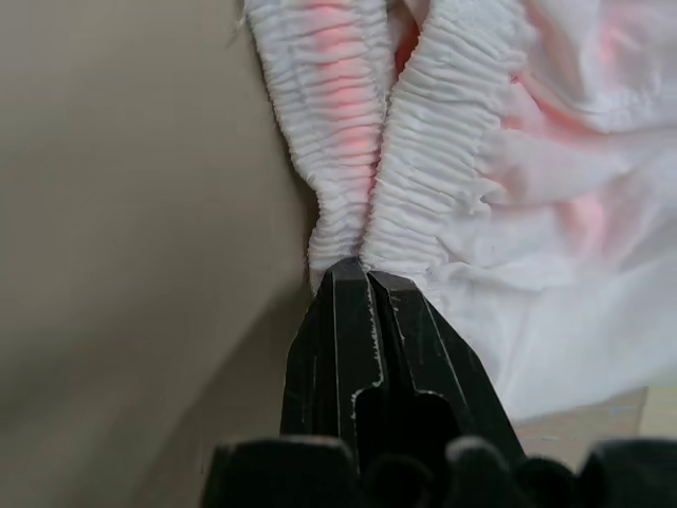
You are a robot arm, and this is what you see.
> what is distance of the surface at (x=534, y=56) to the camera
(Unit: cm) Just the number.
9.4
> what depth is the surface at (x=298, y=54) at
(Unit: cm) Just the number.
7.9
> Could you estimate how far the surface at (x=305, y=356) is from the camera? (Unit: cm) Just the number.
6.6
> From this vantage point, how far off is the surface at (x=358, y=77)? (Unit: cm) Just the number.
8.2
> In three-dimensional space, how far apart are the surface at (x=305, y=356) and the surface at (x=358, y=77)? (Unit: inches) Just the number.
2.1
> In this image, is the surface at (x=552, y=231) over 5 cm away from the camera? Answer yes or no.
Yes
